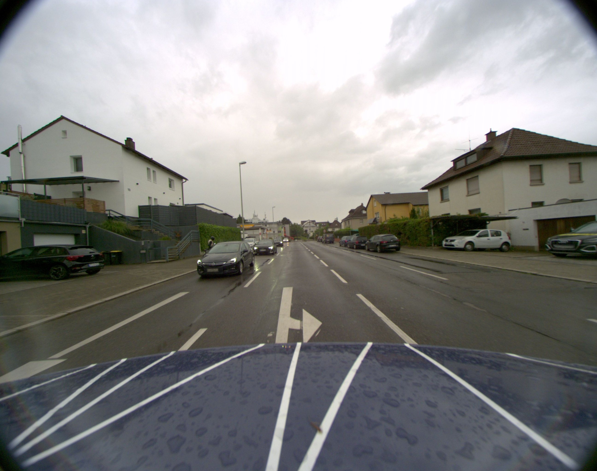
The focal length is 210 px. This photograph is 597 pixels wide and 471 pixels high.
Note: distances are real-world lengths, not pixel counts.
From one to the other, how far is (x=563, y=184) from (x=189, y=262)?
93.7ft

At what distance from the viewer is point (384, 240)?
16583mm

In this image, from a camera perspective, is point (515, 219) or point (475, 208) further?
point (475, 208)

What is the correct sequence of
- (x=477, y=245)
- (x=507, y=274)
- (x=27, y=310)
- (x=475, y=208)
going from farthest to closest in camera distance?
(x=475, y=208) → (x=477, y=245) → (x=507, y=274) → (x=27, y=310)

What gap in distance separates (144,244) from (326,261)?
12336mm

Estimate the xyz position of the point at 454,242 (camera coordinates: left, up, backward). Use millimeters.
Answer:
(-10380, -335, -14060)

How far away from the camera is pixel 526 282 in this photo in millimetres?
6551

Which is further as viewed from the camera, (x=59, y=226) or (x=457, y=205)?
(x=457, y=205)

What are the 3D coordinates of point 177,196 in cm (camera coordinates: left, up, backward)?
(1447, 486, -2471)

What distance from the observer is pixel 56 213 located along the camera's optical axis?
12.4m

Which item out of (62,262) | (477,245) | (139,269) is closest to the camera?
(62,262)

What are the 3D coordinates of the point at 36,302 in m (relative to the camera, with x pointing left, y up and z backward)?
(7.46, -1.84, -5.93)

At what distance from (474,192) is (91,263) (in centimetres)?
2705

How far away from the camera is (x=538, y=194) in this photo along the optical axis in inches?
627

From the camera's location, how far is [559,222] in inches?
520

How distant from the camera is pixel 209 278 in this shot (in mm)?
8126

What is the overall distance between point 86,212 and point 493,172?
3034cm

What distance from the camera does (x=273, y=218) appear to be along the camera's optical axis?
5921 cm

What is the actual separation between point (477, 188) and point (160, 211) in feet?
92.0

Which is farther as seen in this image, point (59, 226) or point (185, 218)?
point (185, 218)

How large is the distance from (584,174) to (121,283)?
30494mm

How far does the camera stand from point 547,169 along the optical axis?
15.9 metres

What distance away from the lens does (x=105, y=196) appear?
1701cm
